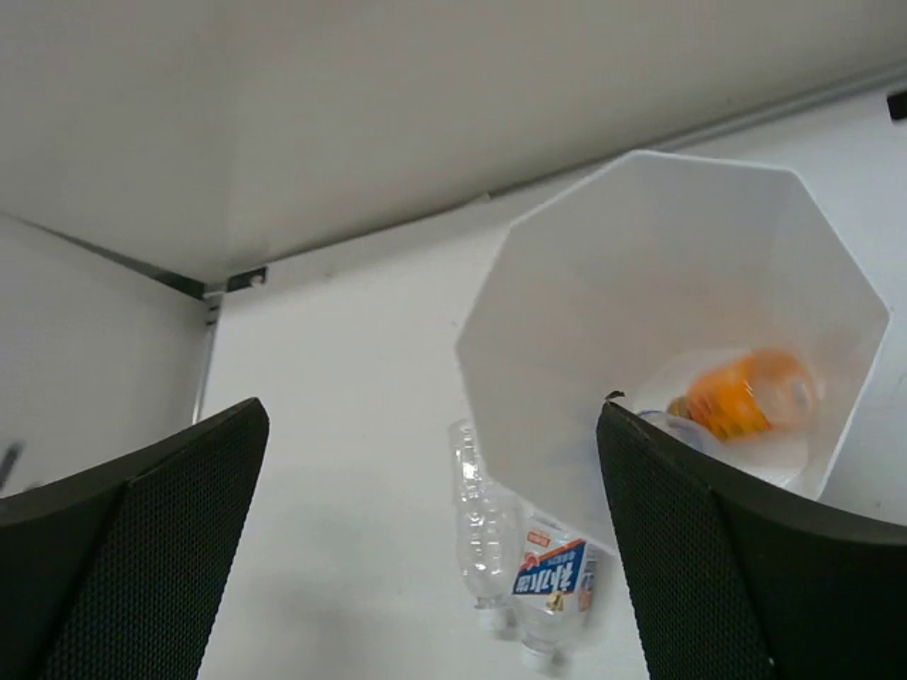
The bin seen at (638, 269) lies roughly 0.296 meters from the fingertips.
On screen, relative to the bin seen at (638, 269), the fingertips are lower.
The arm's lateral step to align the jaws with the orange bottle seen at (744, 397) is 0.244 meters right.
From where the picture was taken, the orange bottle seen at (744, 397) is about 0.454 meters away.
